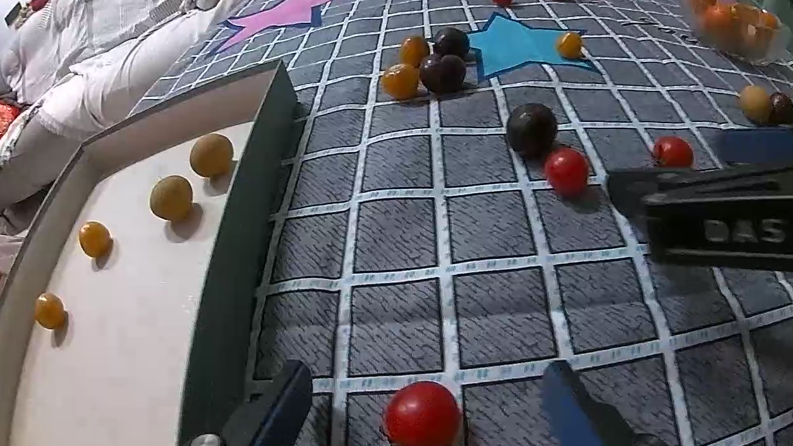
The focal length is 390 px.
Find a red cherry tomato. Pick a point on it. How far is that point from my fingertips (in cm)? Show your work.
Where the fingertips would meet: at (425, 365), depth ~ 13.1 cm
Red cherry tomato: at (420, 417), depth ~ 10.3 cm
Forward = object depth - fingertip depth = 10.3 - 13.1 = -2.8 cm
Right of the fingertips ~ -0.1 cm
Down from the fingertips ~ 0.8 cm
Straight-line distance = sqrt(forward**2 + right**2 + down**2) = sqrt((-2.8)**2 + (-0.1)**2 + 0.8**2) = 2.9 cm
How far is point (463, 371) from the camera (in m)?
0.126
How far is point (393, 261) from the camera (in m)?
0.155
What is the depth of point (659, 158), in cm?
15.7
